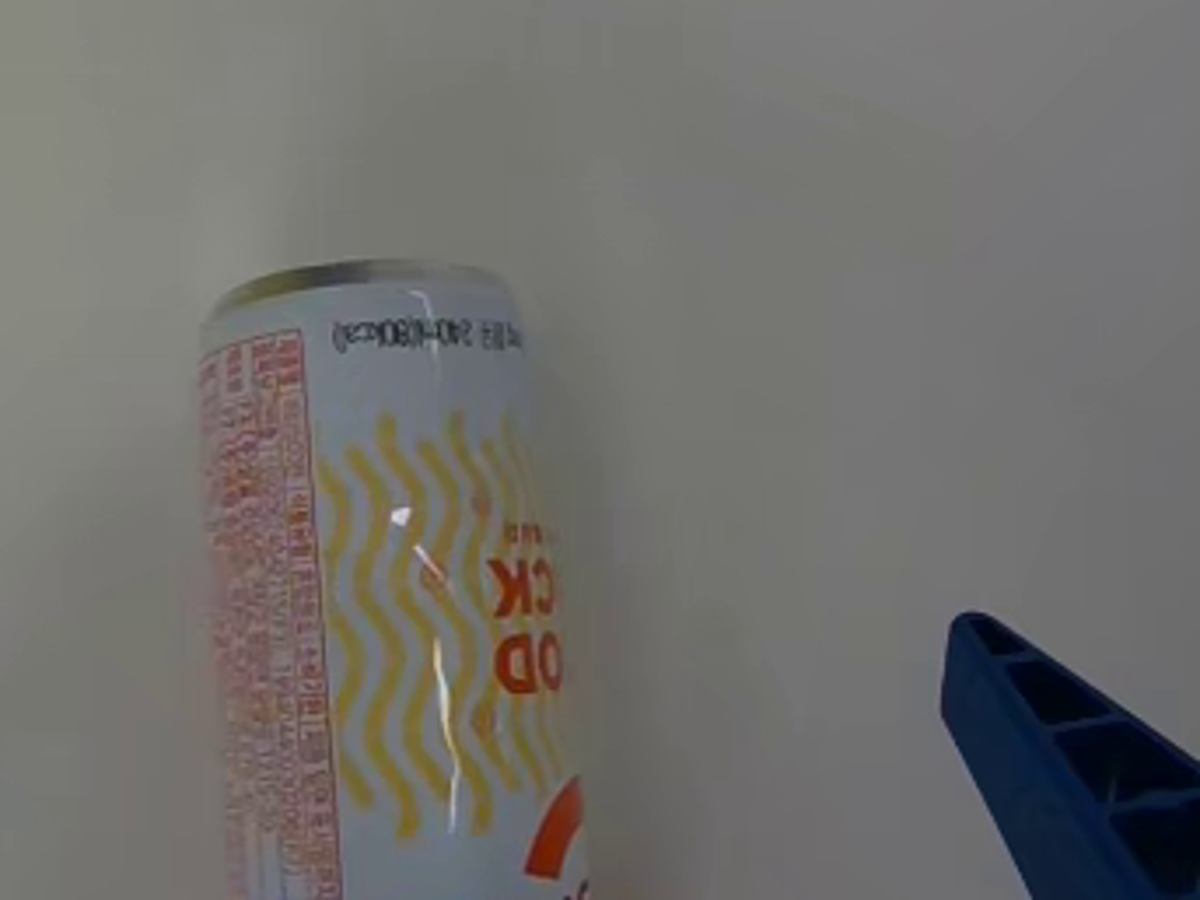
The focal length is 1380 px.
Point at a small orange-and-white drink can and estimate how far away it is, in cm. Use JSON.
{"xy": [411, 779], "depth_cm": 18.0}
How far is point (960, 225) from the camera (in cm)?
23.2
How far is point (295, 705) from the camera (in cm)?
18.5
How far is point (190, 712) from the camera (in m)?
0.23
